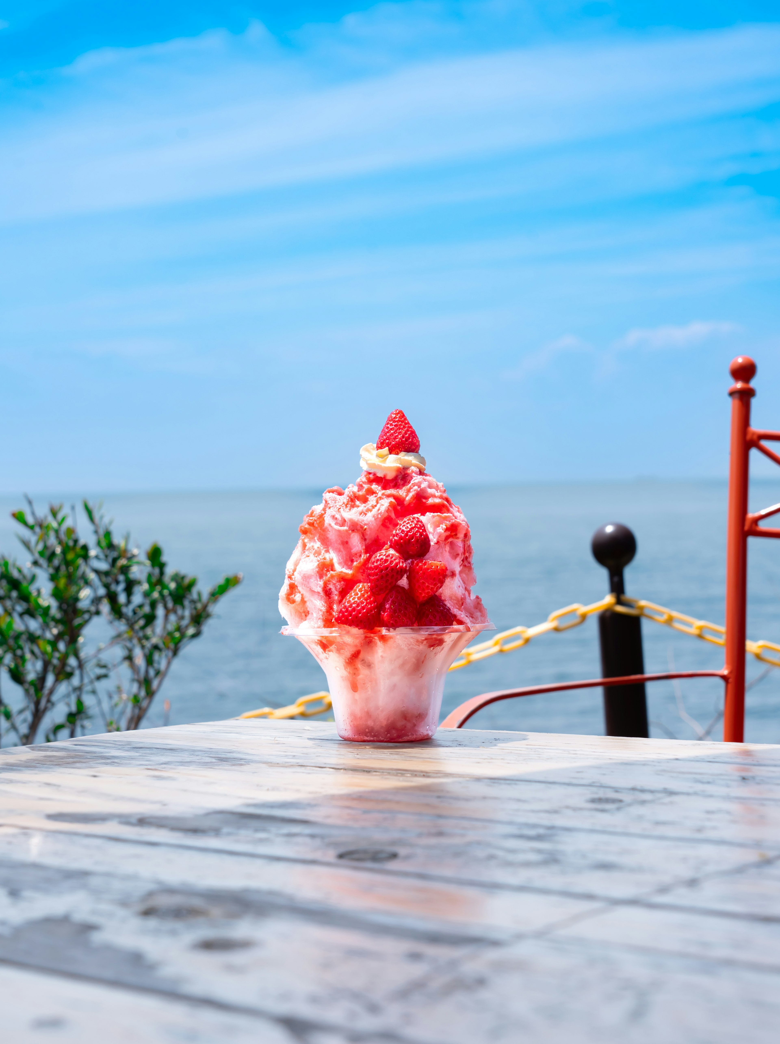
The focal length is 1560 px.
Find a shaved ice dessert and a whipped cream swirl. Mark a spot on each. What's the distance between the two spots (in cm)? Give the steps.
Shaved ice dessert: pixel (385, 591), depth ≈ 102.1 cm
Whipped cream swirl: pixel (388, 460), depth ≈ 107.5 cm
Offset in the image plane ≈ 8.8 cm
Depth offset = 107.5 - 102.1 = 5.4 cm
Total distance = √(offset in the image plane² + depth offset²) = √(8.8² + 5.4²) = 10.3 cm
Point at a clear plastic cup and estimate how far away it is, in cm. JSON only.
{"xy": [386, 678], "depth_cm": 103.2}
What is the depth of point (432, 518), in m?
1.05
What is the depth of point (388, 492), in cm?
105.9
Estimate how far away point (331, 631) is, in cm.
102.6
